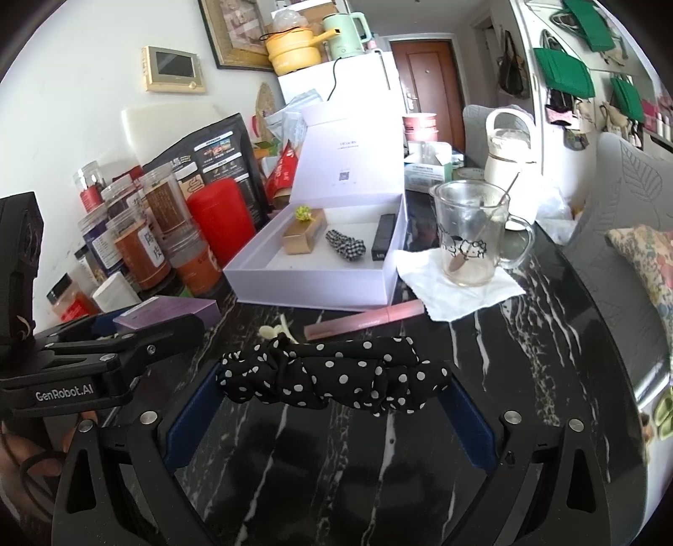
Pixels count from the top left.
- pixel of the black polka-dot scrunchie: (332,378)
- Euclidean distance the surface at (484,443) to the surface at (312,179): 501 mm
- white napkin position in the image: (458,290)
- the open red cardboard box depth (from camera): open red cardboard box not visible
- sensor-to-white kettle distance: 284 mm
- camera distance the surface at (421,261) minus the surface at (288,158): -197 mm
